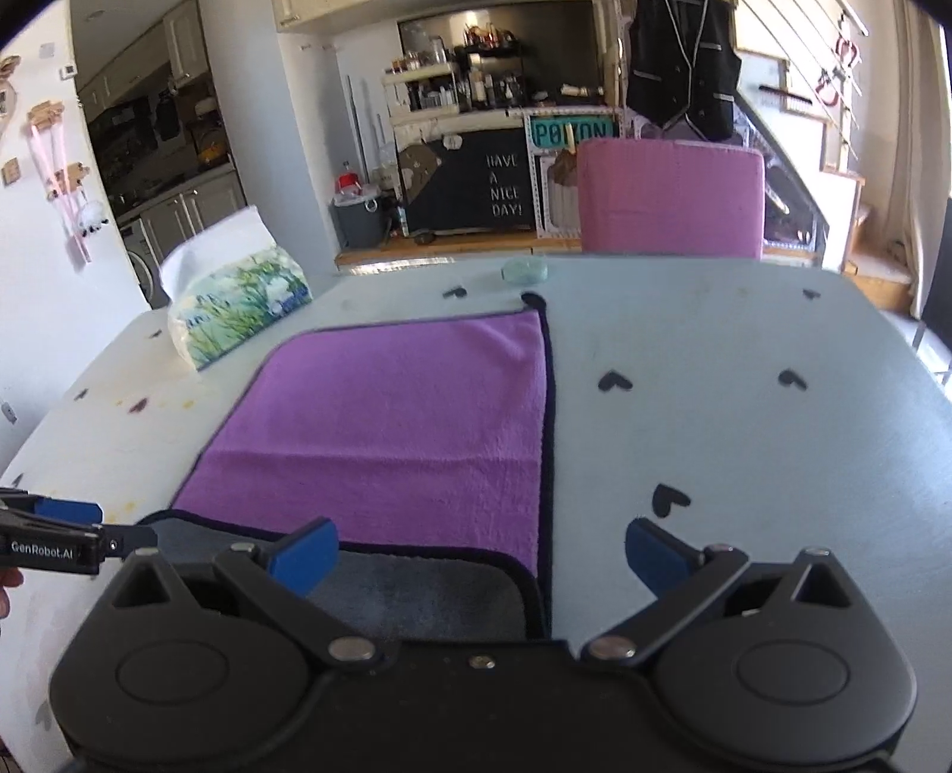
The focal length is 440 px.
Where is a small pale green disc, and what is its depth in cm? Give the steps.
Location: (524, 271)
Edge pixels: (501, 274), (547, 269)
Span in pixels = sqrt((547 - 501)^2 + (274 - 269)^2) = 46 px
Physical span: about 5.1 cm
Depth = focal length * physical span / span in pixels = 440 * 5.1 / 46 = 48.8 cm
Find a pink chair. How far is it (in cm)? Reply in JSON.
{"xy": [670, 197], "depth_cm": 138.2}
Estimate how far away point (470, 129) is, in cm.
160.4
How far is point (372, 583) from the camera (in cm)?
21.7
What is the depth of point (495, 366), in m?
0.354
